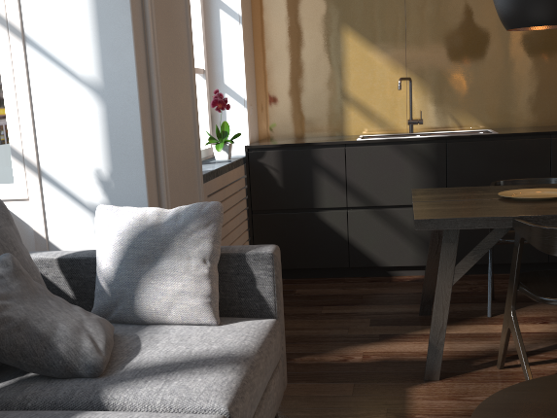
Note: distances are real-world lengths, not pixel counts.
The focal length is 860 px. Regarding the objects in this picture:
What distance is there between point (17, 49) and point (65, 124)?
1.13ft

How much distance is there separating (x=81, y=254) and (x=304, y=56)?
3.34 m

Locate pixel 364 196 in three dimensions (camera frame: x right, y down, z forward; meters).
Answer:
(0.55, -0.07, 5.55)

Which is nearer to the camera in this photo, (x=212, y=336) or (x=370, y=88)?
(x=212, y=336)

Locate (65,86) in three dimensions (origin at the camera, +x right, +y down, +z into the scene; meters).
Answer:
(-0.85, -0.49, 3.51)

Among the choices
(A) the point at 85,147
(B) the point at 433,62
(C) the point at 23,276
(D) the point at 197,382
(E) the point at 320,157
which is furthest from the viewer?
(B) the point at 433,62

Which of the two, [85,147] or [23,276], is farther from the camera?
[85,147]

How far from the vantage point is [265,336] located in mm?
2878

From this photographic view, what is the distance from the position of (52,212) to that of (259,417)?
1473 mm

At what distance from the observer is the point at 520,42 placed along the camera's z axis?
19.6 ft

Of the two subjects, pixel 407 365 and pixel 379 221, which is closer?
pixel 407 365

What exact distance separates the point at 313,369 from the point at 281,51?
305 cm

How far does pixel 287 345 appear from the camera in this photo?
416 centimetres

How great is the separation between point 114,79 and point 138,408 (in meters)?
1.65

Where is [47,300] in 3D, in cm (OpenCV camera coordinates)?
(-71, 28, 262)

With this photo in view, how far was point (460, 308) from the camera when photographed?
4.70 meters

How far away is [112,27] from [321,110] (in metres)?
2.92

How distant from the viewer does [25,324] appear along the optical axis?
95.9 inches

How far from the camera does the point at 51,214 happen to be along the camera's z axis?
3592 mm

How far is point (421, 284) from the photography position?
5.35 metres

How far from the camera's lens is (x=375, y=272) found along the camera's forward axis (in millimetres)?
5640

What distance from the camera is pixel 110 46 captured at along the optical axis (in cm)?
346

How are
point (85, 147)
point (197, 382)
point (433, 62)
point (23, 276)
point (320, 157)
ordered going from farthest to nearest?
point (433, 62), point (320, 157), point (85, 147), point (23, 276), point (197, 382)
